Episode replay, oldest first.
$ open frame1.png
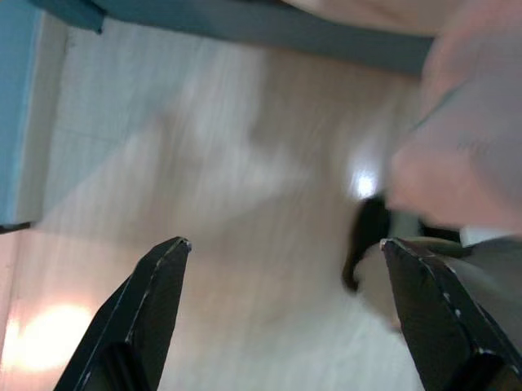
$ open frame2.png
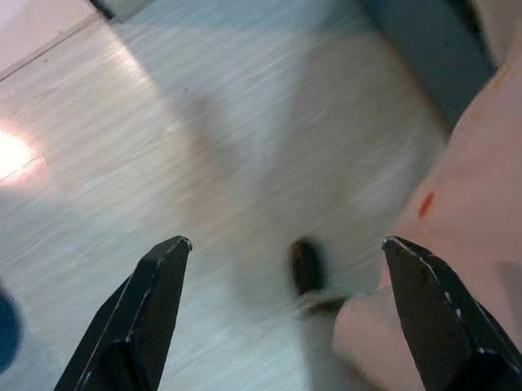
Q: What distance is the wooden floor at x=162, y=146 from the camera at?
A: Approximately 70 cm
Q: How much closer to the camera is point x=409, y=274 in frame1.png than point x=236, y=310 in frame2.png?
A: 56 cm
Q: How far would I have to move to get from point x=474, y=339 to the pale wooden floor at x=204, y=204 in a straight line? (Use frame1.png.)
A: Approximately 61 cm
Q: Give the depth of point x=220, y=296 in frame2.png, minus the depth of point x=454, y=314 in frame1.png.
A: 59 cm
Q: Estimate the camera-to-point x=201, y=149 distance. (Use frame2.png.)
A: Approximately 69 cm
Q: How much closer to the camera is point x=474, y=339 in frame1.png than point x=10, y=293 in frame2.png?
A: 62 cm
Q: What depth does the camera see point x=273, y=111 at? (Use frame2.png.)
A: Approximately 69 cm
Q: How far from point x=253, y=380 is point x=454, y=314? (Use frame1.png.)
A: Approximately 68 cm
